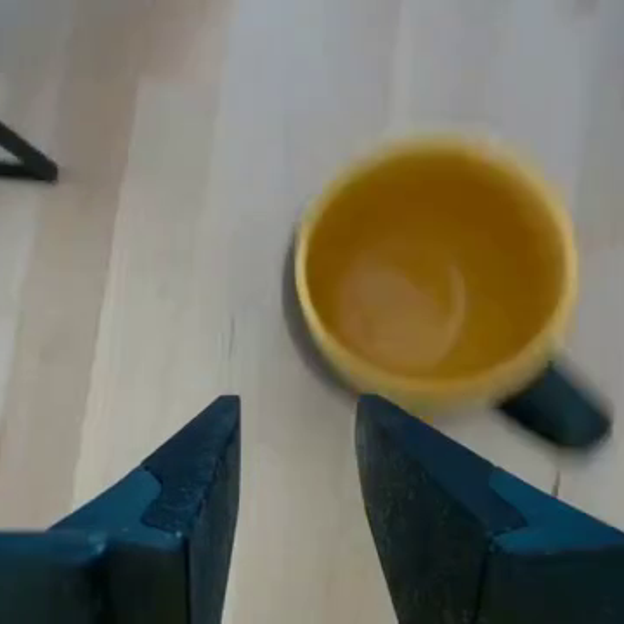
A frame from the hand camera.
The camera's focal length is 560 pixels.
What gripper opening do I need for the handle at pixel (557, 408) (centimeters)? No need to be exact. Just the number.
4
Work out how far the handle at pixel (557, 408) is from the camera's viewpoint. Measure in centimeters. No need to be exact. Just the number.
26
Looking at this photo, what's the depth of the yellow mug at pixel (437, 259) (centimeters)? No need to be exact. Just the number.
27
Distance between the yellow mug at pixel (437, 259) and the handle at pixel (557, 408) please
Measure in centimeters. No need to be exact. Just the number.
9
